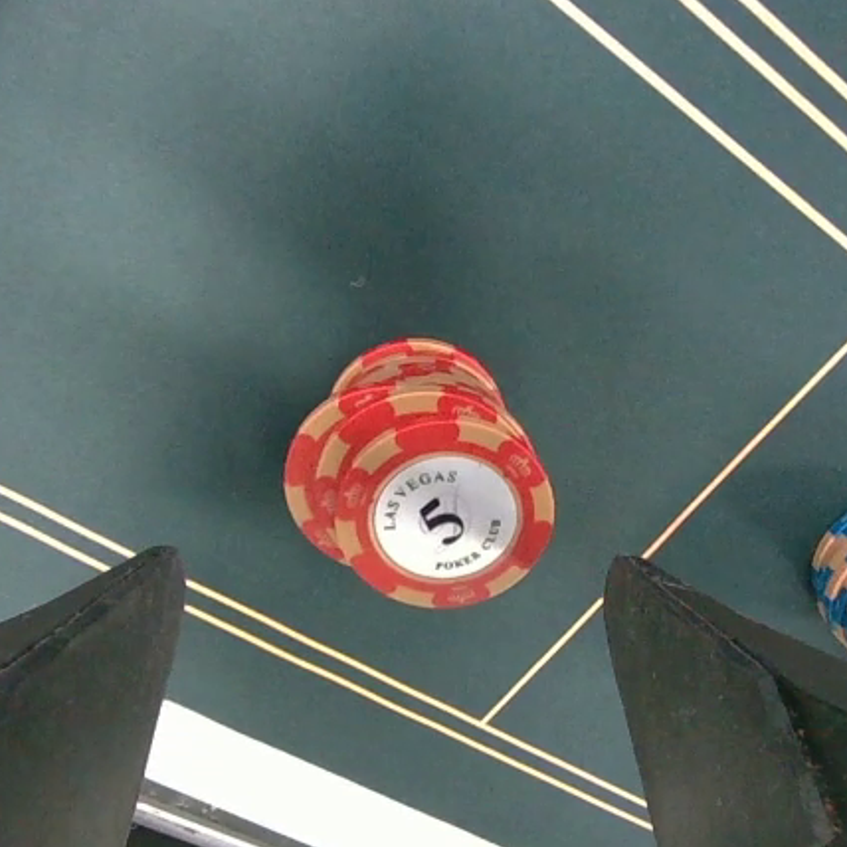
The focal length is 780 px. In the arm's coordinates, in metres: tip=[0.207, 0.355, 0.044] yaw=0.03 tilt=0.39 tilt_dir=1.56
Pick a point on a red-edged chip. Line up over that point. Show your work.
Red-edged chip: at (446, 499)
Going straight down, the gripper lands at: (394, 566)
Gap right in the picture ≈ 0.010 m
Gap up in the picture ≈ 0.017 m
Picture right, in the arm's axes = (cos(yaw), sin(yaw)) = (cos(0.03), sin(0.03)) = (1.000, 0.030)
Picture up, in the arm's axes = (-sin(yaw), cos(yaw)) = (-0.030, 1.000)
Move = gap right · picture right + gap up · picture up = 0.010 · (1.000, 0.030) + 0.017 · (-0.030, 1.000) = (0.009, 0.017) m
Target = tip + move = (0.207, 0.355) + (0.009, 0.017) = (0.216, 0.372) m
Distance to move = √(0.009² + 0.017²) = 0.019 m
Lined up already (within 0.02 m)? 0.019 < 0.02, so yes
